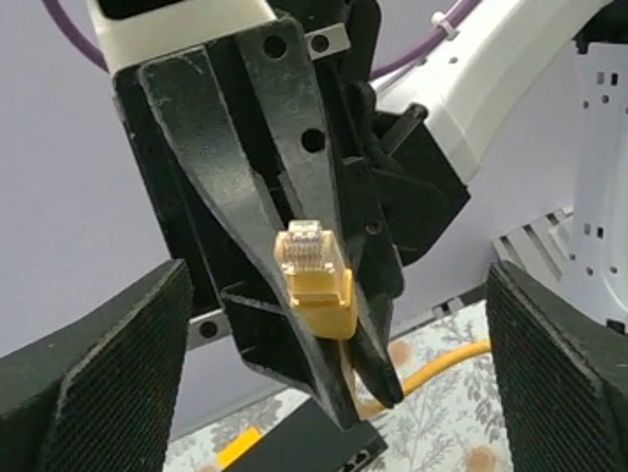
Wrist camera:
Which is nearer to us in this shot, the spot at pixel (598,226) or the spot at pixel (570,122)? The spot at pixel (598,226) is nearer the lens.
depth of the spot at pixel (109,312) It's roughly 116 millimeters from the lens.
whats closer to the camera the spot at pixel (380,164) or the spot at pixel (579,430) The spot at pixel (579,430) sits closer.
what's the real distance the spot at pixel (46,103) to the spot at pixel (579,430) It comes to 730 millimeters.
